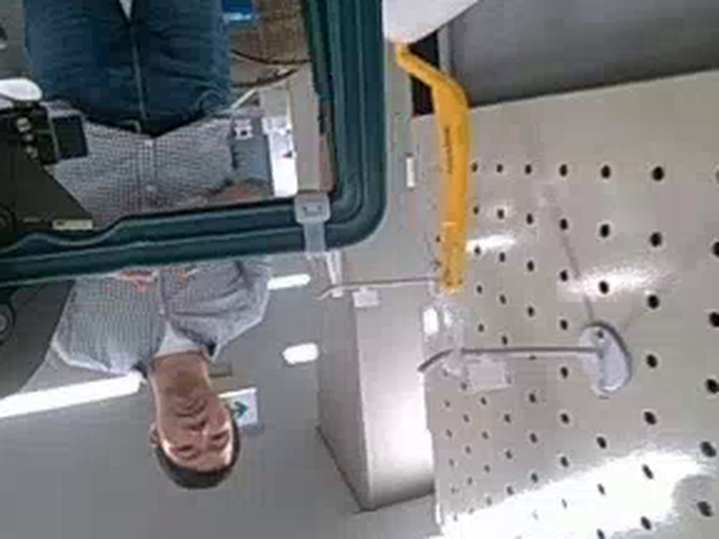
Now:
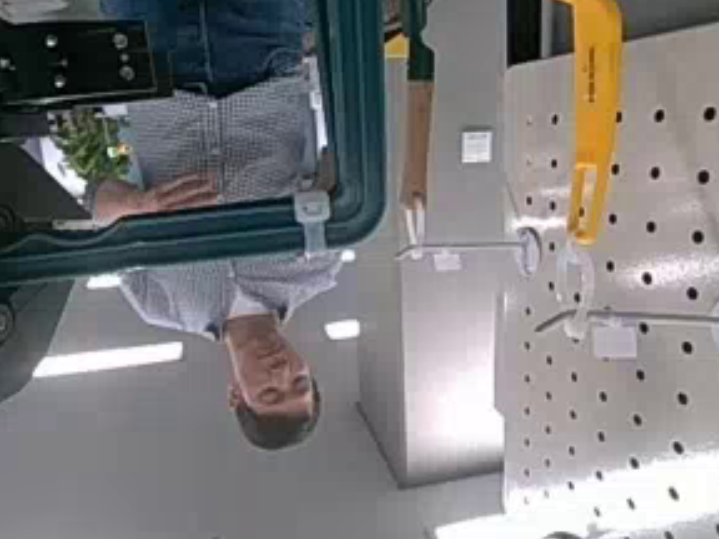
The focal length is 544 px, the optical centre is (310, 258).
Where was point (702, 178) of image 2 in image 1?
[563, 225]
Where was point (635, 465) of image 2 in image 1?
[535, 479]
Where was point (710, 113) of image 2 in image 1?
[563, 170]
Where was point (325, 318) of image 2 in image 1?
[283, 343]
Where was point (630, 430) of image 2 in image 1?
[529, 448]
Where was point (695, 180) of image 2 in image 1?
[558, 227]
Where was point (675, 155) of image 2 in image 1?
[542, 204]
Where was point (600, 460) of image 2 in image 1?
[509, 476]
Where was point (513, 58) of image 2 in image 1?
[415, 110]
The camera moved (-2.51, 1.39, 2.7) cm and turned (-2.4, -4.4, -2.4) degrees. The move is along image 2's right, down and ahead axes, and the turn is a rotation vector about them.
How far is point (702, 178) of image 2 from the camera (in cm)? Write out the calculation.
Same point in image 1: (563, 225)
Lens distortion: small
Corrected for the turn = (563, 225) rotated by (2.4, 4.4, 2.4) degrees = (618, 212)
Parallax in x = 618 − 702 = -84 px
Pixels from centre = 618 − 310 = 308 px
Depth = (focal length × move right − pixels from centre × move ahead) / parallax = (544 × (-2.51) − 308 × 2.7) / (-84) = (-1365.44 − 831.6) / (-84) = -2197.04 / (-84) = 26.2 cm
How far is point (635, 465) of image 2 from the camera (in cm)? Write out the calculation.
Same point in image 1: (535, 479)
Lens distortion: small
Corrected for the turn = (535, 479) rotated by (2.4, 4.4, 2.4) degrees = (572, 470)
Parallax in x = 572 − 635 = -63 px
Pixels from centre = 572 − 310 = 262 px
Depth = (focal length × move right − pixels from centre × move ahead) / parallax = (544 × (-2.51) − 262 × 2.7) / (-63) = (-1365.44 − 707.4) / (-63) = -2072.84 / (-63) = 32.9 cm
